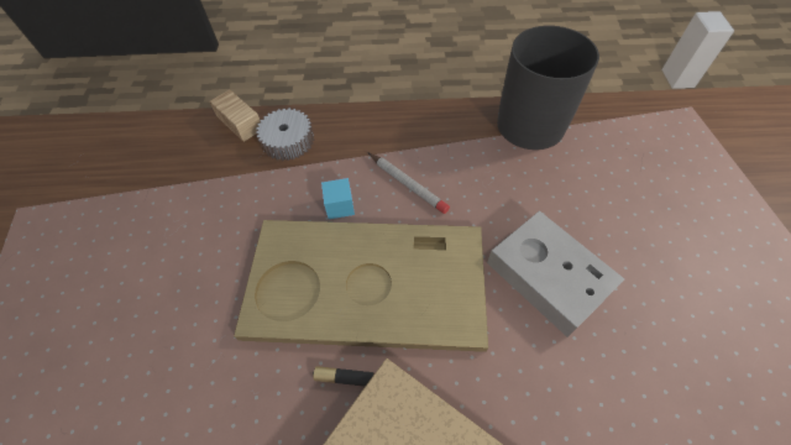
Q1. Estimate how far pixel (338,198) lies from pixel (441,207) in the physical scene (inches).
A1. 3.7 inches

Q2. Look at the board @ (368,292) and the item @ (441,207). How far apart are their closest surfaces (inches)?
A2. 0.7 inches

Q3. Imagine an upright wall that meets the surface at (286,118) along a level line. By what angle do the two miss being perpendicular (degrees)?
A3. 1 degree

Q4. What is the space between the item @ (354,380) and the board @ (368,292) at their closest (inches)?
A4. 0.7 inches

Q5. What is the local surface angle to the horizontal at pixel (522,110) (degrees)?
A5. 89 degrees

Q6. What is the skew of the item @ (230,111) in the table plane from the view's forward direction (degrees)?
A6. 42 degrees

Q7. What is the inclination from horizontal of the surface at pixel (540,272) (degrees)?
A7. 0 degrees

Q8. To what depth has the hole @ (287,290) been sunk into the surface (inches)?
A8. 0.2 inches

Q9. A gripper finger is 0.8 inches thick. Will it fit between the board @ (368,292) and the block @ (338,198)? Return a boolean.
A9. False

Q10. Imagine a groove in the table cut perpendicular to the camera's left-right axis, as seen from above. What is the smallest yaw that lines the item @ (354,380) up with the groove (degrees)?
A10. 81 degrees

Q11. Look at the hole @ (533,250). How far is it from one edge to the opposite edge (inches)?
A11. 0.9 inches

